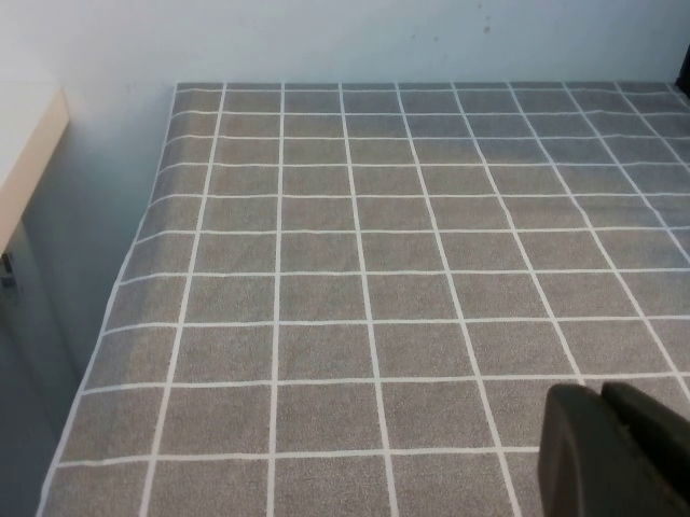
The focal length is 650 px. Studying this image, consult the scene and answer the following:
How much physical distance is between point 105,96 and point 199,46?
0.315ft

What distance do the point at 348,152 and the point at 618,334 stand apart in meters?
0.229

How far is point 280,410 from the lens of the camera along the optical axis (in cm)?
29.7

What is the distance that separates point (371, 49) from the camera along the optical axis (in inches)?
21.75

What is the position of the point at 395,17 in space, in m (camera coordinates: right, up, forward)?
(0.044, 0.205, 0.537)

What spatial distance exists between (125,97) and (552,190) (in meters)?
0.362

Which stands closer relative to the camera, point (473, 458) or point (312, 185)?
point (473, 458)

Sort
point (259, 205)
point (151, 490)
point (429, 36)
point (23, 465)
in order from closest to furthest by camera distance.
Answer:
point (151, 490)
point (259, 205)
point (429, 36)
point (23, 465)

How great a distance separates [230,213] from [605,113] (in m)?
0.328

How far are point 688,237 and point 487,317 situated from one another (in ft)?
0.520

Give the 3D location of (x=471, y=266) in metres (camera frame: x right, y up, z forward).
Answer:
(0.077, 0.000, 0.383)

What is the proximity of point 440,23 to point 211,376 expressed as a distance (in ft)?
1.225

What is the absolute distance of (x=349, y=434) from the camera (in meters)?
0.289

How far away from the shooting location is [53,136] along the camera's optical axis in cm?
54.1

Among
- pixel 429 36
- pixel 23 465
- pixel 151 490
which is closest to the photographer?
pixel 151 490

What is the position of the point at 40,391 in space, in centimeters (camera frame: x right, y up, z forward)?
(-32.0, -13.2, 69.9)

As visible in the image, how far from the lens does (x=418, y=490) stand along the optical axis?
0.269m

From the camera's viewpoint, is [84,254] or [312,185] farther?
[84,254]

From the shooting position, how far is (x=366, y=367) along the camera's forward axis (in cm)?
31.9

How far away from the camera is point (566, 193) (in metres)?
0.447

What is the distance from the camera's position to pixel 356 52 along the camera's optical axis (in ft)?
1.813

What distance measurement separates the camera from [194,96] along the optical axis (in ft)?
1.770
